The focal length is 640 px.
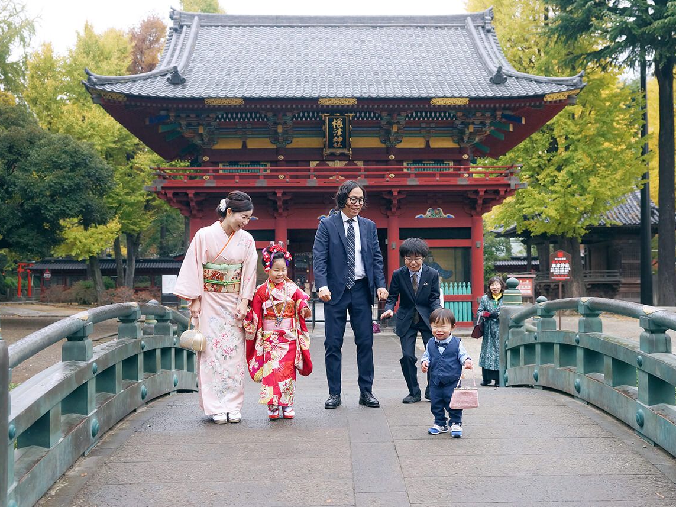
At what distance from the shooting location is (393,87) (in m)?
18.6

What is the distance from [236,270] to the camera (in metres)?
5.26

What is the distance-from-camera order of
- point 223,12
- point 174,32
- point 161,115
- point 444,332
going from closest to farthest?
1. point 444,332
2. point 161,115
3. point 174,32
4. point 223,12

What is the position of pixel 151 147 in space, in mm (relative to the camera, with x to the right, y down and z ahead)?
(-5979, -3398, 20690)

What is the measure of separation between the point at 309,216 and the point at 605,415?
46.9 ft

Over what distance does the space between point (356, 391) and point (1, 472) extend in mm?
5006

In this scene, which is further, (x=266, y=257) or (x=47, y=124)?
(x=47, y=124)

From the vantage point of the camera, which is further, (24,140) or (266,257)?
(24,140)

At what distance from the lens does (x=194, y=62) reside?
21.2 meters

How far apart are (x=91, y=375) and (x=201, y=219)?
48.7 feet

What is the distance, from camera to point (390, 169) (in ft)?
60.8

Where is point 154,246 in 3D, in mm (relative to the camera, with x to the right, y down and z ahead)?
(-11949, -422, 41880)

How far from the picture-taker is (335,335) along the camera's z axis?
215 inches

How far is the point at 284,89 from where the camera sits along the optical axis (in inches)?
731

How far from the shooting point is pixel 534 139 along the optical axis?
2276 centimetres

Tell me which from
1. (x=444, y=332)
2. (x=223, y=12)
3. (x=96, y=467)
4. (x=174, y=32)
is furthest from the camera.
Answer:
(x=223, y=12)

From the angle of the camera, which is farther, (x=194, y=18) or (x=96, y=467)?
(x=194, y=18)

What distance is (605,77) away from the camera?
71.5 feet

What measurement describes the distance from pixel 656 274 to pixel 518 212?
868cm

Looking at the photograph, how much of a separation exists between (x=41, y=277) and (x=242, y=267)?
33.1m

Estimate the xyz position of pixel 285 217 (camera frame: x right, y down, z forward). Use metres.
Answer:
(-1.52, -1.04, 18.58)

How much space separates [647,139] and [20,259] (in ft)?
83.6

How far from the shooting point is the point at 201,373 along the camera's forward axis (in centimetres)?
512
